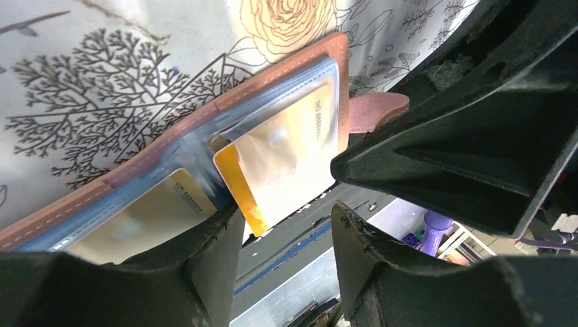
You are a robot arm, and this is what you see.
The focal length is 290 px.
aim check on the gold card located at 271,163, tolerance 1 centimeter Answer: No.
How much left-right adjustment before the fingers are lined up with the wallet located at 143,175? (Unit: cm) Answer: 5 centimeters left or so.
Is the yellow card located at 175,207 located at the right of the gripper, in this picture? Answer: No.
